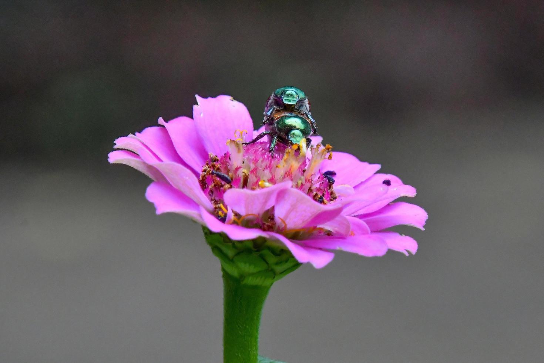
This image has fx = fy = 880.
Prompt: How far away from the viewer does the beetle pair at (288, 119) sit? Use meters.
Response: around 0.164 m

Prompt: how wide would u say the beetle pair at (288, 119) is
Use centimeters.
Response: around 1.0 cm

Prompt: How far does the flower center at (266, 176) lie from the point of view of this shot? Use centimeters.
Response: around 16.3 cm

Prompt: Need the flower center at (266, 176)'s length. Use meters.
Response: around 0.025 m

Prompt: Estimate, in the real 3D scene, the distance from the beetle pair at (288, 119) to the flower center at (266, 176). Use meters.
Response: around 0.011 m

